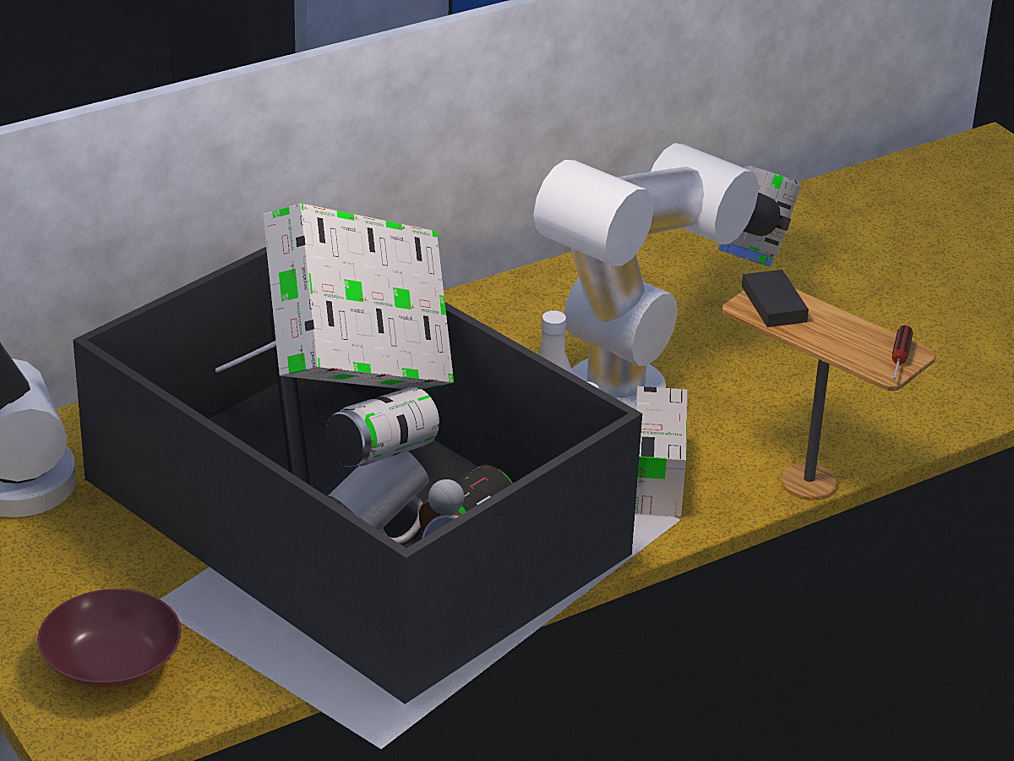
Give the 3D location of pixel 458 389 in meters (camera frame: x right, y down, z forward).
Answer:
(-0.064, 0.012, 3.216)

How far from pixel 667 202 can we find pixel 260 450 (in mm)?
631

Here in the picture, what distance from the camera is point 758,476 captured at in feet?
10.696

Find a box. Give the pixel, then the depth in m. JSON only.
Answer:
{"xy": [662, 451], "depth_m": 3.143}

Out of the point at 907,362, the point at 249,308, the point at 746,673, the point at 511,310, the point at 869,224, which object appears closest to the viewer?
the point at 907,362

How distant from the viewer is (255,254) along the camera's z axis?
3.261 metres

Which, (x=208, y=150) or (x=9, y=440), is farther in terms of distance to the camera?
(x=208, y=150)

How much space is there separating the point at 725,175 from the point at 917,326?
48.7 centimetres

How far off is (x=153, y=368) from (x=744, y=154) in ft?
3.733

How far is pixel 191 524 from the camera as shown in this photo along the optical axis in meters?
3.061

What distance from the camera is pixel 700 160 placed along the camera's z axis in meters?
3.270

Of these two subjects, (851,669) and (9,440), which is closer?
(9,440)

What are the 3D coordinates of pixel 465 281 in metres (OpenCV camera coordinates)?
(-0.063, -0.150, 3.710)

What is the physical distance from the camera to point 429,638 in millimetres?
2856

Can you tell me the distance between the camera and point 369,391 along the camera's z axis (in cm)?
336.1

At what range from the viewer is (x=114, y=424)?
10.157 feet

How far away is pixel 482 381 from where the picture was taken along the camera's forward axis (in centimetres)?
317.3

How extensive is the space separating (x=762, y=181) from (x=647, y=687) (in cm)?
96.1
